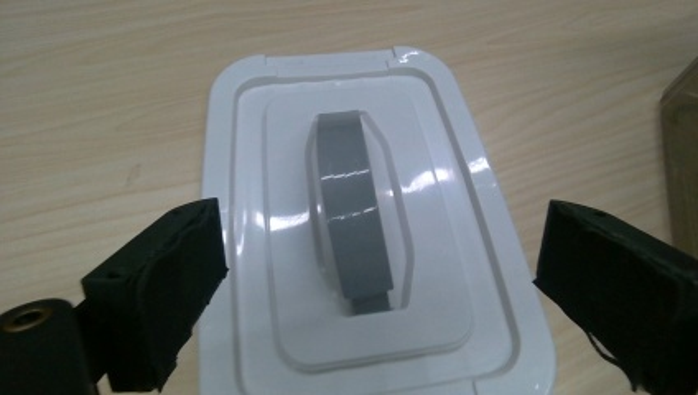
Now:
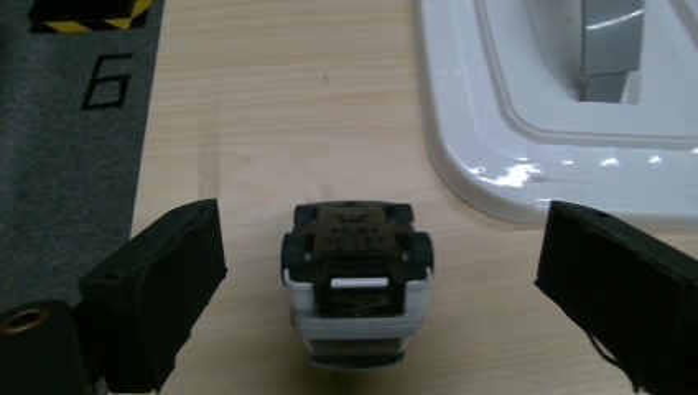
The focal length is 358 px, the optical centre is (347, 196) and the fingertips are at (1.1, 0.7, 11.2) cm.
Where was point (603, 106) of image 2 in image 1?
[372, 316]
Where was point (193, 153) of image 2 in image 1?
out of view
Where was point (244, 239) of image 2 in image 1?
out of view
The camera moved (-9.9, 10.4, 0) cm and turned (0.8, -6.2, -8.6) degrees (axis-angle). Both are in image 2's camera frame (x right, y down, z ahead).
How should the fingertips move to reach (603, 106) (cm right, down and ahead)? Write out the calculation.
Same point in image 1: (372, 316)
Lens distortion: small
Corrected for the turn = (372, 316) rotated by (-0.8, 6.2, 8.6) degrees = (392, 328)
Parallax in y = 328 - 106 = 222 px
Pixels from centre = 328 - 196 = 132 px
Depth = (focal length · move down - pixels from centre · move ahead) / parallax = (358 · 10.4 - 132 · 0) / 222 = (3723.2 - 0) / 222 = 3723.2 / 222 = 16.8 cm
Right of the camera ≈ 12.2 cm
Down from the camera ≈ -4.3 cm
From the fingertips = (right, down, depth) - fingertips = (12.2, -4.3, 16.8) - (1.1, 0.7, 11.2) = (11.1, -5.0, 5.6) cm
Would the fingertips close on that exact spot? no
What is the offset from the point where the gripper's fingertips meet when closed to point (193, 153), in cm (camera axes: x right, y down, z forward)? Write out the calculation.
Same point in image 1: out of view, so can't triangulate
Depth ≈ 16.7 cm
Right of the camera = (x - centre x) · depth / focal length = (193 - 347) · 16.7 / 358 = -7.2 cm
Down from the camera = (y - centre y) · depth / focal length = (153 - 196) · 16.7 / 358 = -2.0 cm
From the fingertips = (right, down, depth) - fingertips = (-7.2, -2.0, 16.7) - (1.1, 0.7, 11.2) = (-8.3, -2.7, 5.5) cm
Would the fingertips close on that exact spot? no
